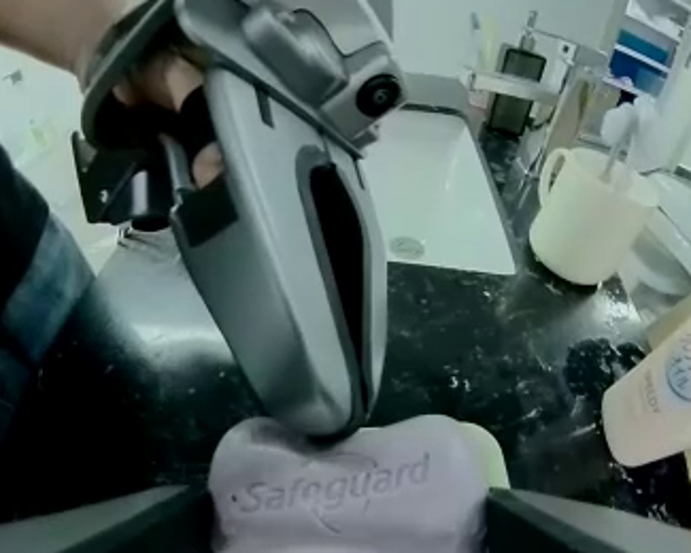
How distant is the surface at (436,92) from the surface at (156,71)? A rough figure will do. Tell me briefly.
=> Close to 67 cm.
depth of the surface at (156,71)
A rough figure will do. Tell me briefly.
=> Looks like 11 cm.
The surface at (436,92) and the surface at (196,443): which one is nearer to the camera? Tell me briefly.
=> the surface at (196,443)
